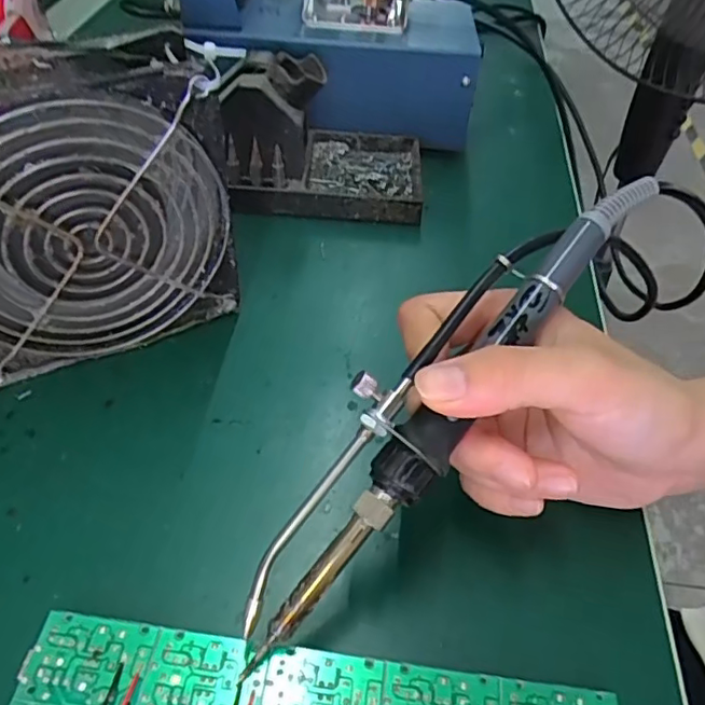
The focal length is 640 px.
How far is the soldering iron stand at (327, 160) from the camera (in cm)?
37.0
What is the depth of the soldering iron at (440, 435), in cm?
20.5
